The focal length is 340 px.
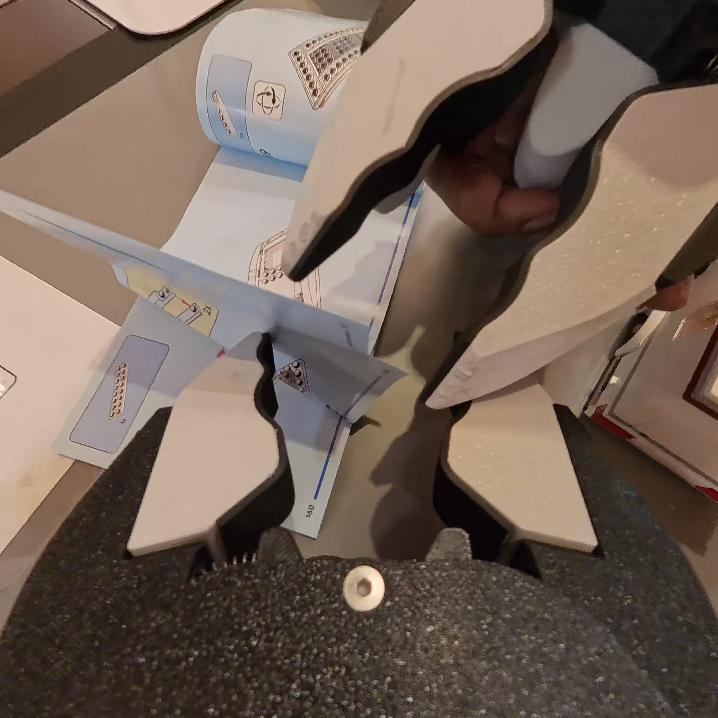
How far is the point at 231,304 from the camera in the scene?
0.11 meters

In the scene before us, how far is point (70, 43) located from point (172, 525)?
0.36m

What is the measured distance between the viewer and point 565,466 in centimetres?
7.2

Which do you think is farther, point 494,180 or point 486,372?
point 494,180

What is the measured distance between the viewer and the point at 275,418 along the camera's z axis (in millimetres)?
162

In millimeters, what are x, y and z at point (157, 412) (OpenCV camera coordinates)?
(-51, 14, 88)

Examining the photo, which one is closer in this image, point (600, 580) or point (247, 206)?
point (600, 580)

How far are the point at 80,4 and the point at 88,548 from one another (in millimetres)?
394

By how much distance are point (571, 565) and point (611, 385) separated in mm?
129

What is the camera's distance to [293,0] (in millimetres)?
259

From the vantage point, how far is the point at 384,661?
0.141ft

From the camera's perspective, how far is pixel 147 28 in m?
0.24

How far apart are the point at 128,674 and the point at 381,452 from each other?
124 mm

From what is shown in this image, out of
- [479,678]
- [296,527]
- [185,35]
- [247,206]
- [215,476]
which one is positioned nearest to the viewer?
[479,678]

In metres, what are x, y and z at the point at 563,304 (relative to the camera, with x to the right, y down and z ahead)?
(0.045, -0.012, 0.074)

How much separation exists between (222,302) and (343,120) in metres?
0.07

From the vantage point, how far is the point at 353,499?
6.06 inches

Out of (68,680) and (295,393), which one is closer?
(68,680)

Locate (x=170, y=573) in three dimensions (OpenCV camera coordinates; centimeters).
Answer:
(-3.0, 3.5, 5.6)

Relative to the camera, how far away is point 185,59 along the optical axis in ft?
0.79

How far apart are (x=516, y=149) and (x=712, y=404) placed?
0.334ft

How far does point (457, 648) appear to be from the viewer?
0.04m

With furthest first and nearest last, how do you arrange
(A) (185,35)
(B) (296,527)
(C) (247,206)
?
(A) (185,35), (C) (247,206), (B) (296,527)
